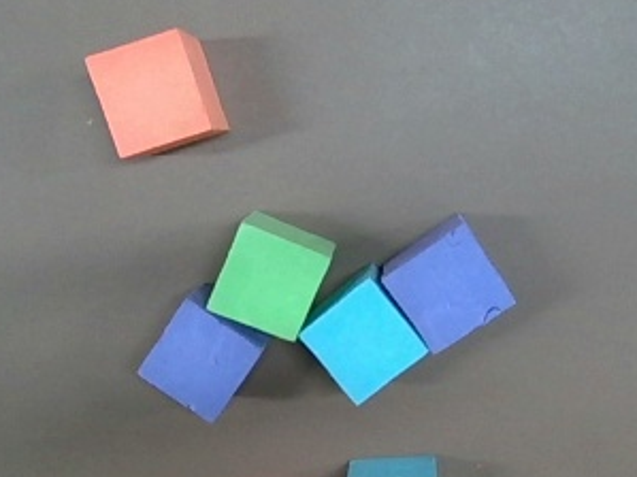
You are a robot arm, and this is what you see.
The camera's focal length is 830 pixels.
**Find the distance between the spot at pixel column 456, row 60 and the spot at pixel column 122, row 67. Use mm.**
Estimated: 209 mm.

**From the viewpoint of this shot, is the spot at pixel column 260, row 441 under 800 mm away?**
yes

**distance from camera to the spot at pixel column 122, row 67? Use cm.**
I'd say 50.3 cm.

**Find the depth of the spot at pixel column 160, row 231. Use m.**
Looks like 0.576 m.

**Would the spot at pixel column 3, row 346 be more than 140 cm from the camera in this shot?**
no

